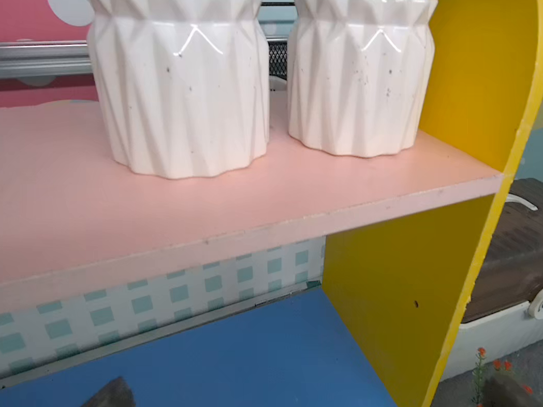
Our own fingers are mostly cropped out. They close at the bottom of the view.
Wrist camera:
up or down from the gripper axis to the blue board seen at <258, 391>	Down
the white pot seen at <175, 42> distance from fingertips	13.8 centimetres
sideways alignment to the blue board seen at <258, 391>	Left: 5.0 centimetres
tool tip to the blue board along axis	17.8 centimetres
